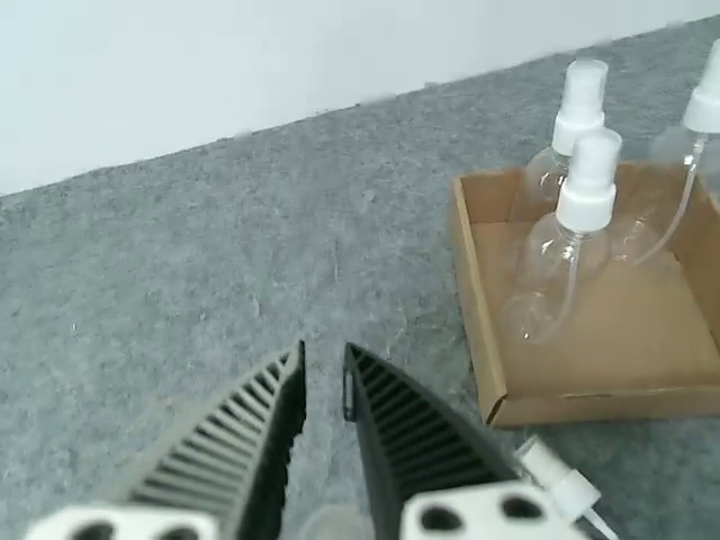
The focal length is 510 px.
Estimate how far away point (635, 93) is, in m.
0.407
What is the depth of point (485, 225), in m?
0.342
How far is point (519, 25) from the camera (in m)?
0.420
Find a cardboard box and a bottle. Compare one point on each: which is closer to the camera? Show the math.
Cardboard box: at (638, 357), depth: about 28.8 cm
Bottle: at (566, 252), depth: about 23.9 cm
Comparison: 23.9 < 28.8
Answer: bottle
